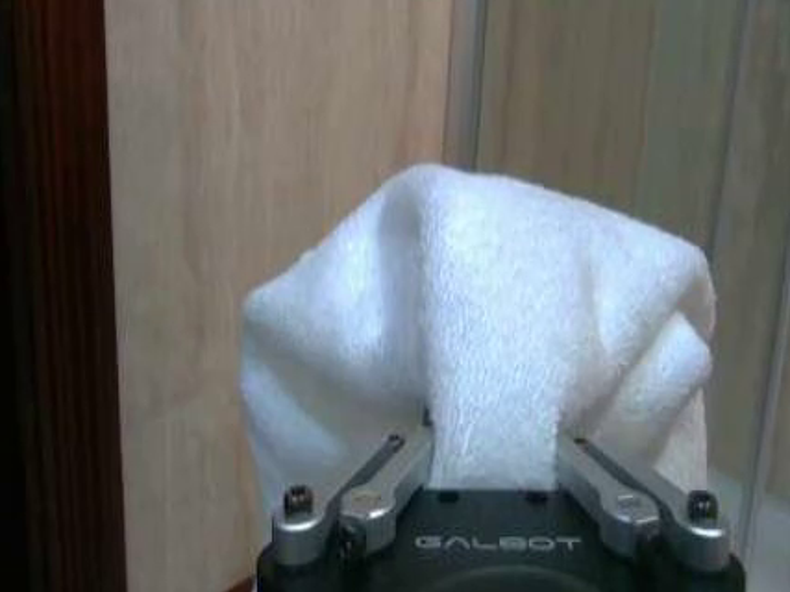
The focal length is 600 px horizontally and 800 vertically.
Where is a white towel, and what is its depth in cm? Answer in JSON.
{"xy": [504, 304], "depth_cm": 17.7}
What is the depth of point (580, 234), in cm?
20.3
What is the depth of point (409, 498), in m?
0.147
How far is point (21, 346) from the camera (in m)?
0.501
